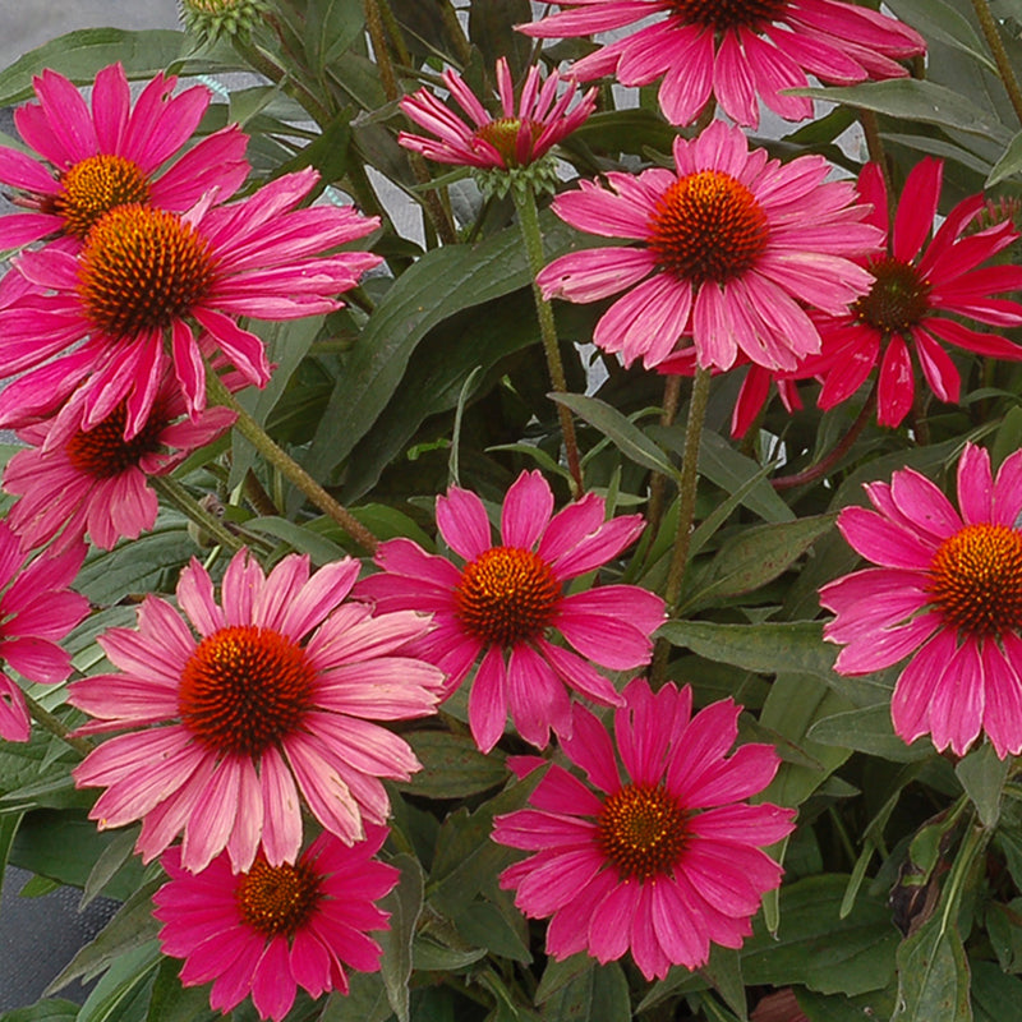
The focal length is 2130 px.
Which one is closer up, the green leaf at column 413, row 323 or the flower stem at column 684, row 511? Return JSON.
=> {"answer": "flower stem"}
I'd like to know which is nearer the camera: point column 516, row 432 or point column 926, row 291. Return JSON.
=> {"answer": "point column 926, row 291"}
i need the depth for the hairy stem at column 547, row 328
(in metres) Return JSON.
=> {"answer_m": 0.559}
